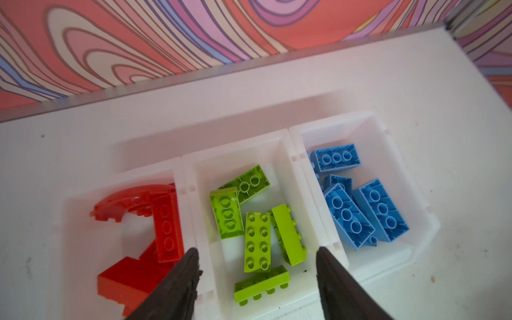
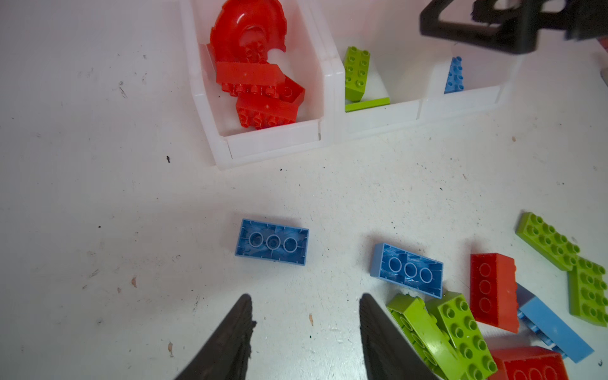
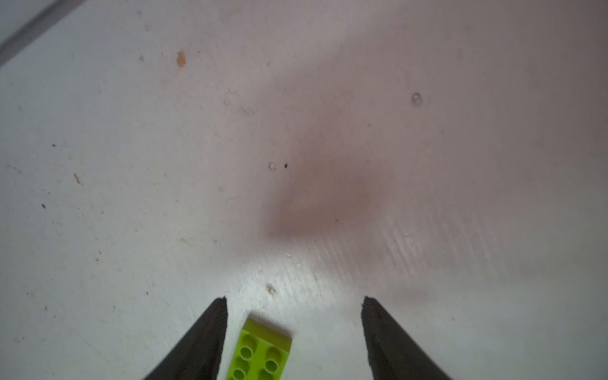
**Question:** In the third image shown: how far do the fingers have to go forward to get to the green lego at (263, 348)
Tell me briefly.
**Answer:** Close to 1.1 centimeters.

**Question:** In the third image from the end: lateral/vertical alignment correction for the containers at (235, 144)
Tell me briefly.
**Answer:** The offset is 2.2 centimeters to the left and 1.1 centimeters up.

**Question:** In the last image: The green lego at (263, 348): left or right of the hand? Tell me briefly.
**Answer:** Hmm, left.

